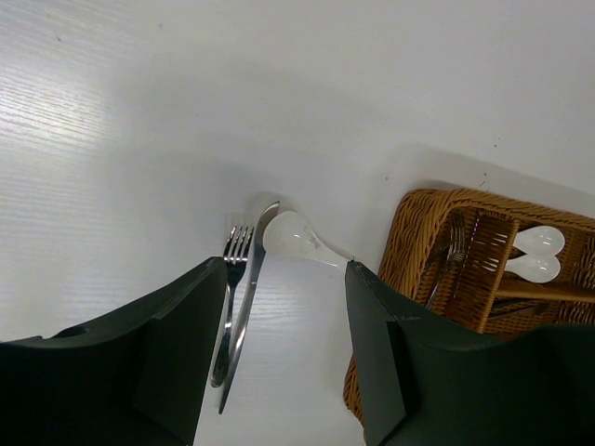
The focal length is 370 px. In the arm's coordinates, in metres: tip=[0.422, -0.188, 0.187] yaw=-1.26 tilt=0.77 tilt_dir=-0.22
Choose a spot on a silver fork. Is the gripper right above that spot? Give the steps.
Silver fork: at (236, 250)
Spot straight below the gripper: (198, 201)
Error right in the picture ≈ 0.031 m
Error up in the picture ≈ -0.046 m
Picture right, in the arm's axes = (cos(yaw), sin(yaw)) = (cos(-1.26), sin(-1.26)) = (0.306, -0.952)
Picture up, in the arm's axes = (-sin(yaw), cos(yaw)) = (0.952, 0.306)
Move = error right × picture right + error up × picture up = 0.031 × (0.306, -0.952) + (-0.046) × (0.952, 0.306) = (-0.034, -0.044) m
Goal = tip + move = (0.422, -0.188) + (-0.034, -0.044) = (0.388, -0.232) m
Length of the move = √((-0.034)² + (-0.044)²) = 0.056 m
Lined up (within 0.02 m)? 0.056 ≥ 0.02, so no
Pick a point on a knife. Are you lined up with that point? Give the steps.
Knife: at (271, 211)
Spot straight below the gripper: (198, 201)
Error right in the picture ≈ 0.064 m
Error up in the picture ≈ -0.013 m
Picture right, in the arm's axes = (cos(yaw), sin(yaw)) = (cos(-1.26), sin(-1.26)) = (0.306, -0.952)
Picture up, in the arm's axes = (-sin(yaw), cos(yaw)) = (0.952, 0.306)
Move = error right × picture right + error up × picture up = 0.064 × (0.306, -0.952) + (-0.013) × (0.952, 0.306) = (0.007, -0.065) m
Goal = tip + move = (0.422, -0.188) + (0.007, -0.065) = (0.429, -0.253) m
Length of the move = √(0.007² + (-0.065)²) = 0.065 m
Lined up (within 0.02 m)? 0.065 ≥ 0.02, so no
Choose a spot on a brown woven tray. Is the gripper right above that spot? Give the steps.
Brown woven tray: at (474, 285)
Spot straight below the gripper: (198, 201)
Error right in the picture ≈ 0.297 m
Error up in the picture ≈ -0.111 m
Picture right, in the arm's axes = (cos(yaw), sin(yaw)) = (cos(-1.26), sin(-1.26)) = (0.306, -0.952)
Picture up, in the arm's axes = (-sin(yaw), cos(yaw)) = (0.952, 0.306)
Move = error right × picture right + error up × picture up = 0.297 × (0.306, -0.952) + (-0.111) × (0.952, 0.306) = (-0.015, -0.317) m
Goal = tip + move = (0.422, -0.188) + (-0.015, -0.317) = (0.407, -0.505) m
Length of the move = √((-0.015)² + (-0.317)²) = 0.317 m
Lined up (within 0.02 m)? 0.317 ≥ 0.02, so no
